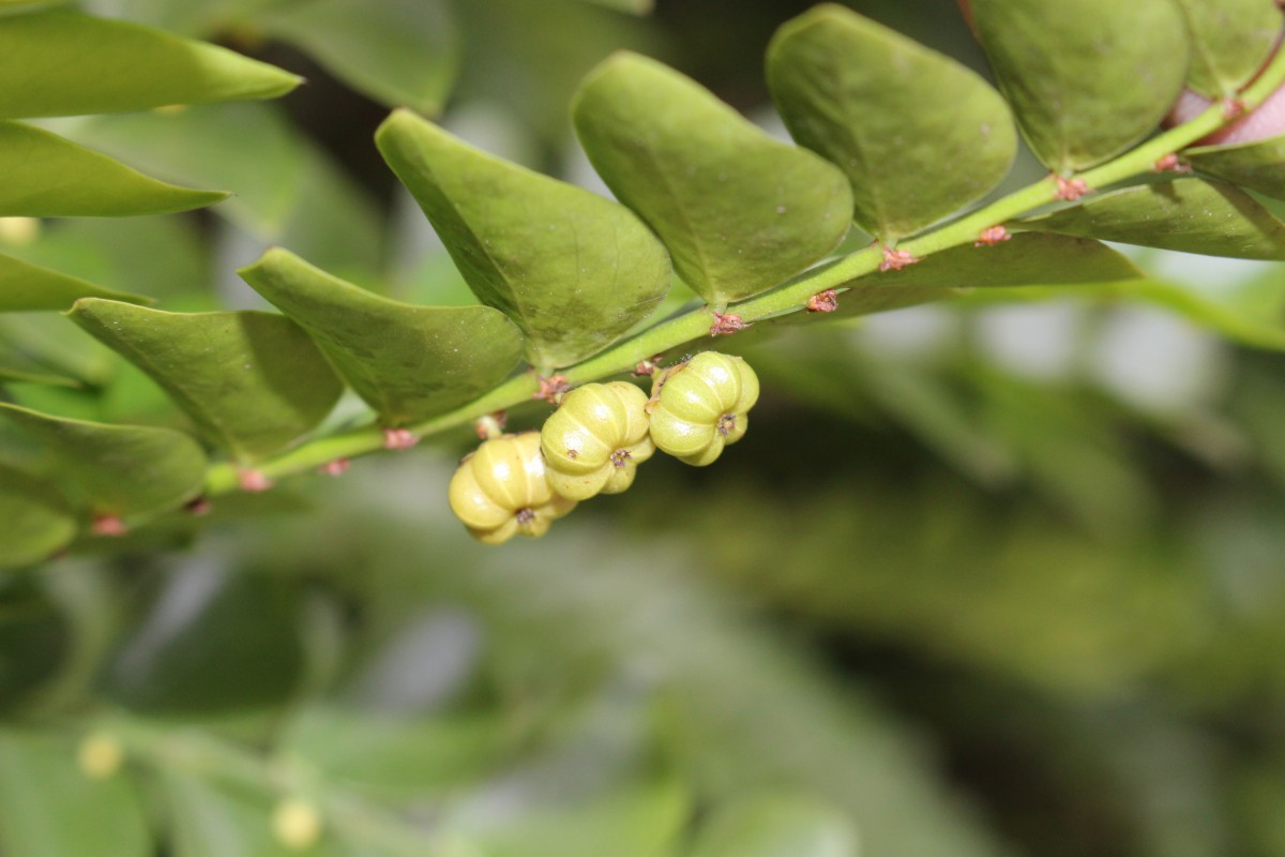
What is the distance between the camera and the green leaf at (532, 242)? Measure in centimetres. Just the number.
11.5
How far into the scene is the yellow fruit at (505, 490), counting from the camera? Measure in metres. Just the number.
0.124
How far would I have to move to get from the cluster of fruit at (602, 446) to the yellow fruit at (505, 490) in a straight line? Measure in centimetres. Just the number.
0.9
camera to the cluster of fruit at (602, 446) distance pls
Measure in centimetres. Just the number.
11.9
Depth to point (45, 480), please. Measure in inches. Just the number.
5.3
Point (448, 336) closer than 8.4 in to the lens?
yes
